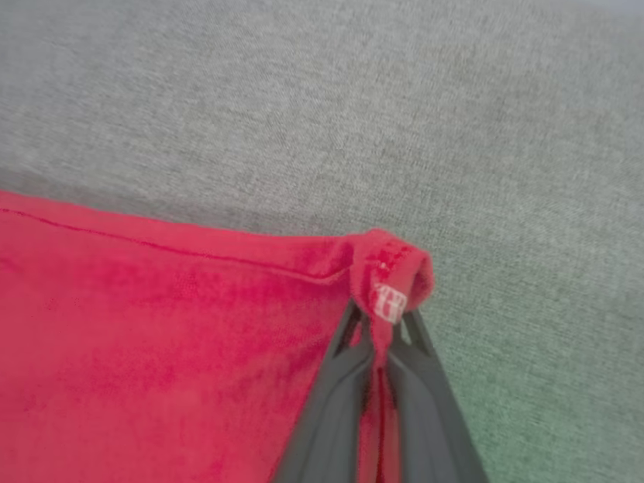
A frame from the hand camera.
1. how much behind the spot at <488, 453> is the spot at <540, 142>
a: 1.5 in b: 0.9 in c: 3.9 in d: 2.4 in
b
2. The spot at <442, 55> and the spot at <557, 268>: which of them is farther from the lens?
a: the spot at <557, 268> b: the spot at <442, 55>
b
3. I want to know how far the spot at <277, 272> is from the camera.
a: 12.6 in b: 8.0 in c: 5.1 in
c
